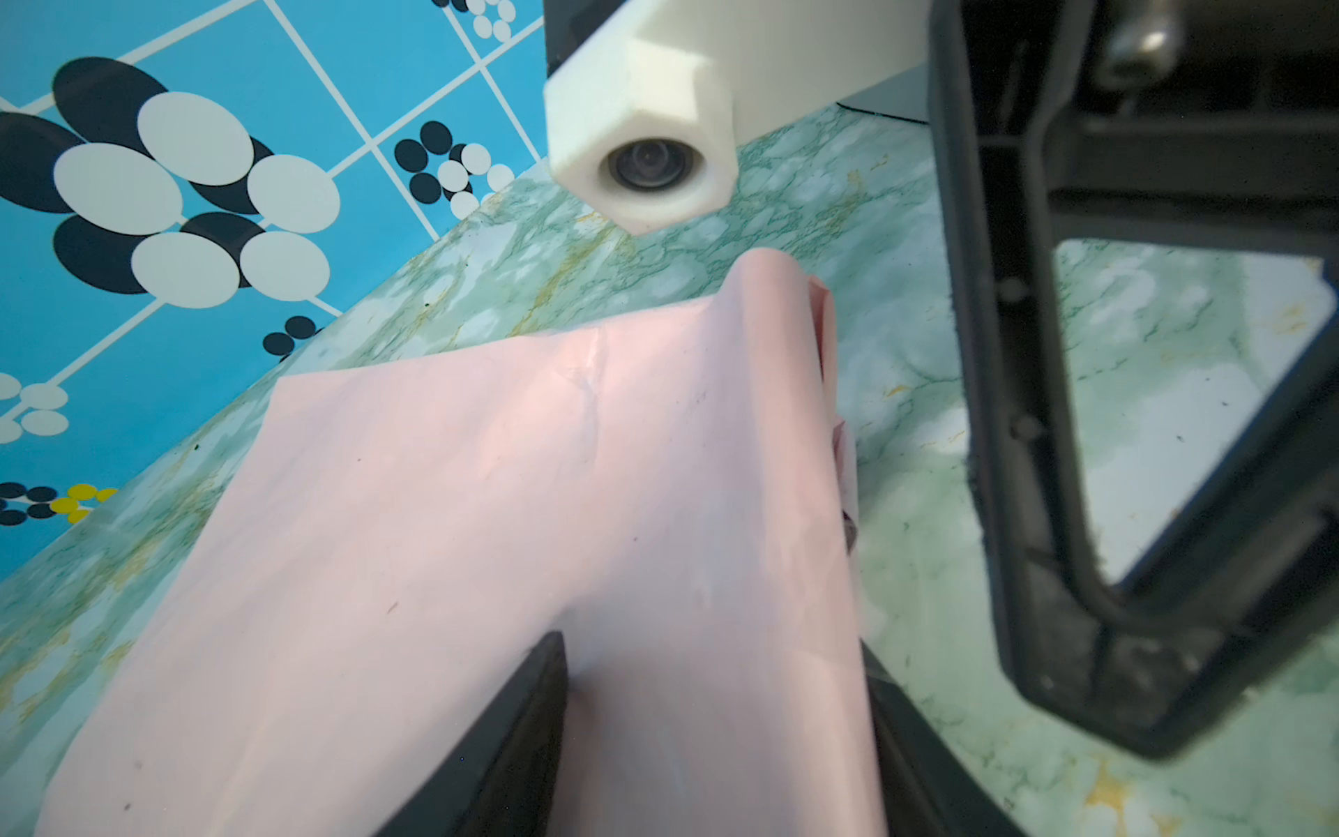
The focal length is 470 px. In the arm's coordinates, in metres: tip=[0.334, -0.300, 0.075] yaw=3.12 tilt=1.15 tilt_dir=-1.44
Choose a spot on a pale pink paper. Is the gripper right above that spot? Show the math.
Pale pink paper: pixel (588, 480)
Going straight down, the gripper lands at: (694, 659)
Error right in the image ~ -0.026 m
Error up in the image ~ 0.038 m
Image right, in the arm's axes = (cos(yaw), sin(yaw)) = (cos(3.12), sin(3.12)) = (-1.000, 0.022)
Image up, in the arm's axes = (-sin(yaw), cos(yaw)) = (-0.022, -1.000)
Move = error right * image right + error up * image up = -0.026 * (-1.000, 0.022) + 0.038 * (-0.022, -1.000) = (0.025, -0.039) m
New position = tip + move = (0.334, -0.300) + (0.025, -0.039) = (0.359, -0.339) m
Distance to move = sqrt(0.025**2 + (-0.039)**2) = 0.046 m
Lined up (within 0.02 m)? 0.046 >= 0.02, so no
